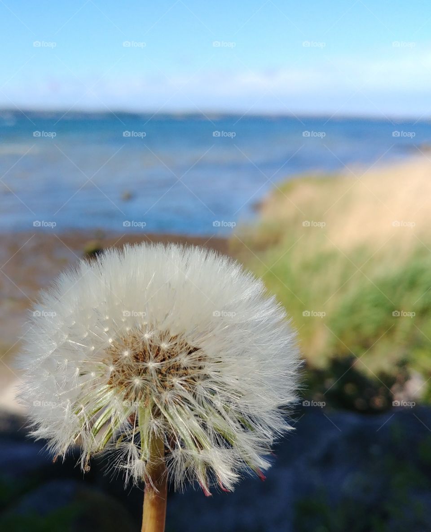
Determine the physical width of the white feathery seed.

1.9 inches.

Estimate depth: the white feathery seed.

5.0 inches.

